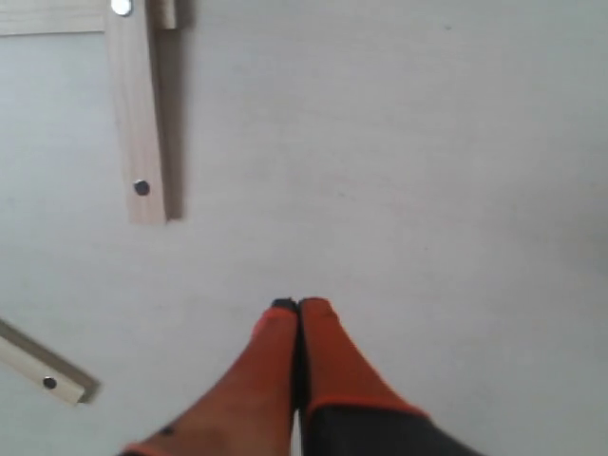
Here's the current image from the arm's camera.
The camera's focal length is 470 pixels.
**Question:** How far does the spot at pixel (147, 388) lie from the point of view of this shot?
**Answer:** I'd estimate 25.3 centimeters.

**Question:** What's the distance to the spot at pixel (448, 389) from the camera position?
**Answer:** Roughly 23.2 centimeters.

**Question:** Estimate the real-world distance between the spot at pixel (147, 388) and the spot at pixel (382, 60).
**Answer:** Around 20.4 centimeters, point to point.

